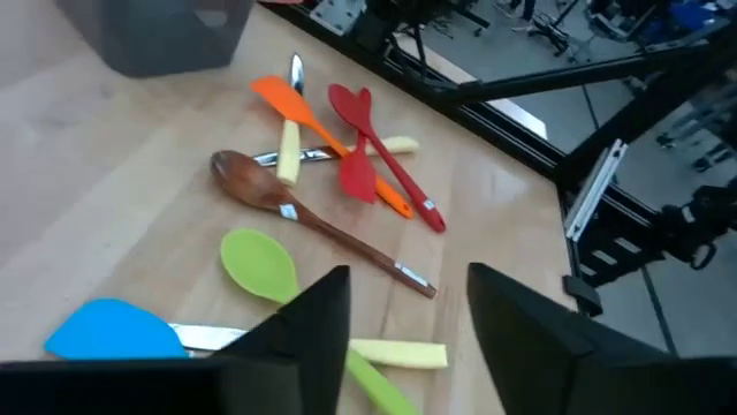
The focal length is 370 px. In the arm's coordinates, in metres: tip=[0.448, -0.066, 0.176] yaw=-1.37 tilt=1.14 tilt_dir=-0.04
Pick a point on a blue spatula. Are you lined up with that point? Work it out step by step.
Blue spatula: at (109, 329)
Spot straight below the gripper: (252, 412)
Gap right in the picture ≈ -0.091 m
Gap up in the picture ≈ 0.031 m
Picture right, in the arm's axes = (cos(yaw), sin(yaw)) = (cos(-1.37), sin(-1.37)) = (0.199, -0.980)
Picture up, in the arm's axes = (-sin(yaw), cos(yaw)) = (0.980, 0.199)
Move = gap right × picture right + gap up × picture up = -0.091 × (0.199, -0.980) + 0.031 × (0.980, 0.199) = (0.012, 0.095) m
New position = tip + move = (0.448, -0.066) + (0.012, 0.095) = (0.460, 0.029) m
Distance to move = √(0.012² + 0.095²) = 0.096 m
Lined up (within 0.02 m)? 0.096 ≥ 0.02, so no
